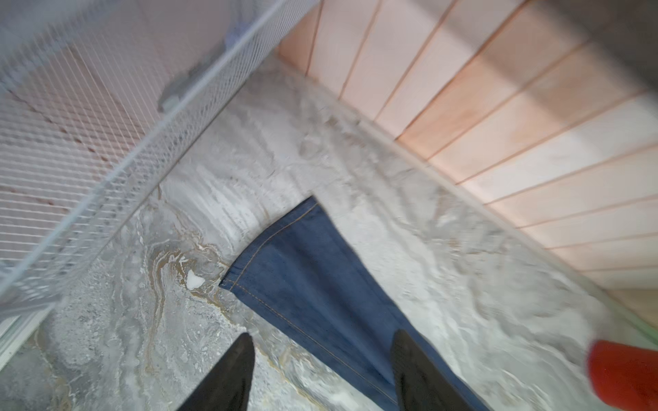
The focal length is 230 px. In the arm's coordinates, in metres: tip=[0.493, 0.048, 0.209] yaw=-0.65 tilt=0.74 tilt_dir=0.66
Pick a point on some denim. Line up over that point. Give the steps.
Denim: pixel (298, 276)
Spot straight below the gripper: (287, 295)
Gap right in the picture ≈ 0.014 m
Gap up in the picture ≈ 0.022 m
Picture right, in the arm's axes = (cos(yaw), sin(yaw)) = (cos(-0.65), sin(-0.65)) = (0.796, -0.605)
Picture up, in the arm's axes = (-sin(yaw), cos(yaw)) = (0.605, 0.796)
Move = gap right * picture right + gap up * picture up = 0.014 * (0.796, -0.605) + 0.022 * (0.605, 0.796) = (0.024, 0.009) m
New position = tip + move = (0.493, 0.048) + (0.024, 0.009) = (0.517, 0.057) m
Distance to move = sqrt(0.024^2 + 0.009^2) = 0.026 m
Already lined up (within 0.02 m)? 0.026 >= 0.02, so no
